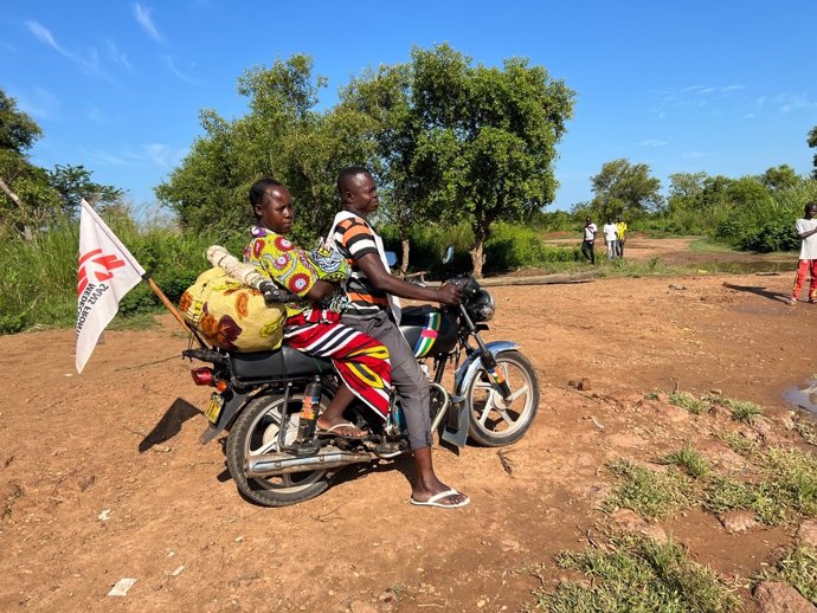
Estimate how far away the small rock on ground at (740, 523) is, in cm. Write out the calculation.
Edge pixels: (720, 522), (758, 522)
Actual size ≈ 19.7 cm
Apparent size = 758 - 720 = 38 px
Focal length ≈ 520 px
Depth = focal length * actual size / apparent size = 520 * 19.7 / 38 = 269.6 cm
